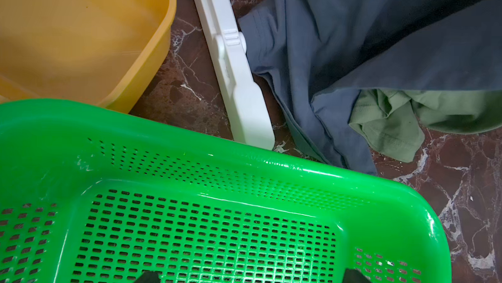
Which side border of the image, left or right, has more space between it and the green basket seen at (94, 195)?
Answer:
Right
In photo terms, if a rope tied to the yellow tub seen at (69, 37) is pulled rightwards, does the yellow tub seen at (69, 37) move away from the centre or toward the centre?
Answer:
Toward the centre
